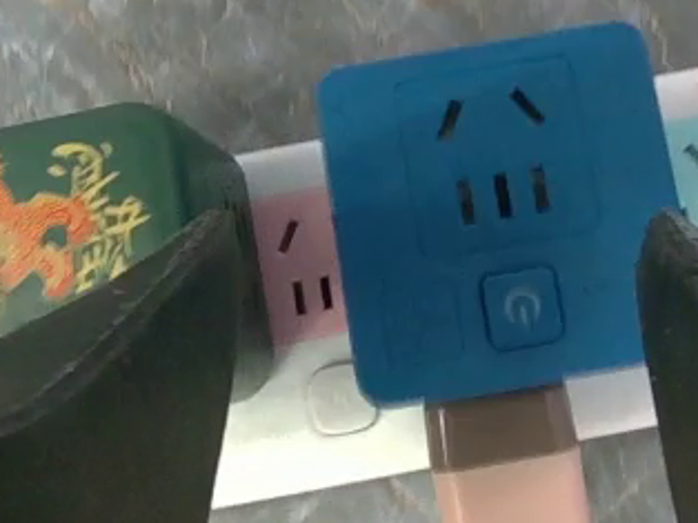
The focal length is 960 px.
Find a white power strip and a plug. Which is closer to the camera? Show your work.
White power strip: pixel (314, 441), depth ~ 21.4 cm
Plug: pixel (499, 168), depth ~ 16.5 cm
Depths: 16.5 < 21.4
Closer: plug
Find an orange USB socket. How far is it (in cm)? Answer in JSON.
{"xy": [505, 450], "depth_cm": 16.8}
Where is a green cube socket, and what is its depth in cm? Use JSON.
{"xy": [27, 208], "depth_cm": 16.6}
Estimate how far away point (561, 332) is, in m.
0.159
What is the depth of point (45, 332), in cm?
9.6
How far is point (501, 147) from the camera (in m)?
0.166
